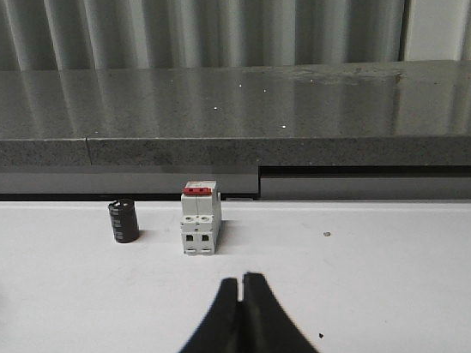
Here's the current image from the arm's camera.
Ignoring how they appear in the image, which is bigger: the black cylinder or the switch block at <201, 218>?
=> The switch block
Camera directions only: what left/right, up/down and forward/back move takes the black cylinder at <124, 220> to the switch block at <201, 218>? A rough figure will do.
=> 9 centimetres to the right, 0 centimetres up, 3 centimetres back
